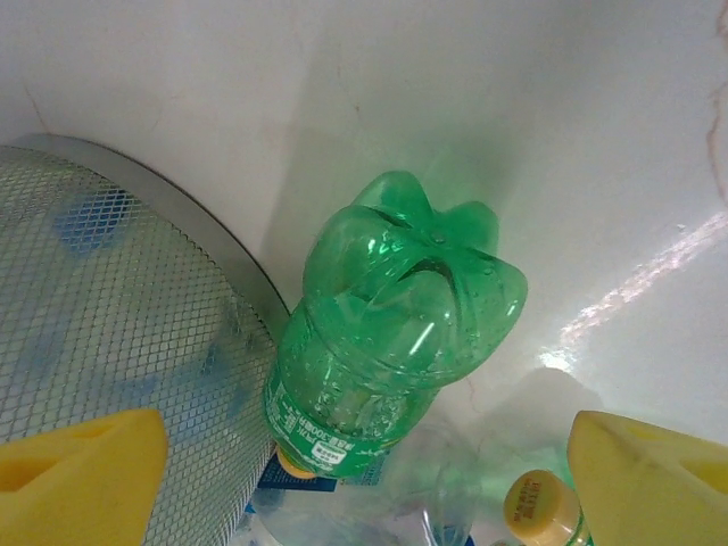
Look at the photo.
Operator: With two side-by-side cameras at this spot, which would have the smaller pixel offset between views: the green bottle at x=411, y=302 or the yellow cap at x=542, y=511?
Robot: The yellow cap
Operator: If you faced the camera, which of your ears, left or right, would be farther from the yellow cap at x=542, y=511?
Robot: Right
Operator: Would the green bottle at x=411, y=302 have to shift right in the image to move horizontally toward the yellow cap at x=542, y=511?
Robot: Yes
